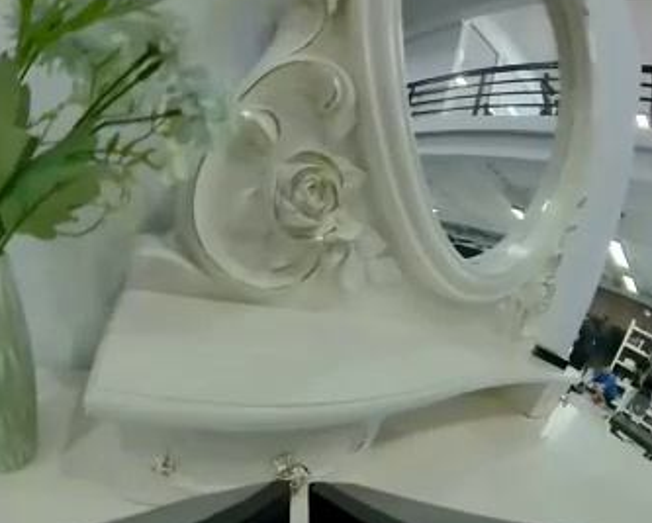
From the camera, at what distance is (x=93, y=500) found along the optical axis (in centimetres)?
10.5

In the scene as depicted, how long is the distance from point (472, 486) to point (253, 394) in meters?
0.25

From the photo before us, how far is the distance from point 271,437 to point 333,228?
178 millimetres

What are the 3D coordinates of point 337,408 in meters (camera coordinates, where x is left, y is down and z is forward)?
(-0.007, 0.073, 0.135)

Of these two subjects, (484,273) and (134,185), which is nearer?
(134,185)

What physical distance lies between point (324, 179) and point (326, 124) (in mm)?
48

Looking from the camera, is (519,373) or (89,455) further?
(519,373)

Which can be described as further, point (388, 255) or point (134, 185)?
point (388, 255)

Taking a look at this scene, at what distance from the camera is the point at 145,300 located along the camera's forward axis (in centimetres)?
18.7

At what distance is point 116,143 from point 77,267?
120 mm

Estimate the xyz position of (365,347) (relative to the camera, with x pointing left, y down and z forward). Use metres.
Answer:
(-0.032, 0.068, 0.229)

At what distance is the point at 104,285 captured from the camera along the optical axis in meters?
0.21

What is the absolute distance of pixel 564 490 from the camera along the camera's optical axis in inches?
9.13

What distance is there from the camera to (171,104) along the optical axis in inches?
5.32

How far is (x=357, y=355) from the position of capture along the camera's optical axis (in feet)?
0.69

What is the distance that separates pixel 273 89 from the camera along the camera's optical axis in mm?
215

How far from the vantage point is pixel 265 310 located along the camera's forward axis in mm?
242
